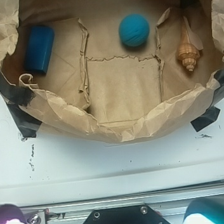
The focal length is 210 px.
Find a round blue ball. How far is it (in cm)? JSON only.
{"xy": [134, 30], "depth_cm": 27.0}
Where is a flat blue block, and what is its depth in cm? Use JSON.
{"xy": [38, 47], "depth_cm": 28.7}
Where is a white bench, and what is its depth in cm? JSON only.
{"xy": [114, 167], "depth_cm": 28.7}
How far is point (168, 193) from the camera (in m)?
0.28
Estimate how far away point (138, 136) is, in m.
0.17
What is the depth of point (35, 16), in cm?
29.3
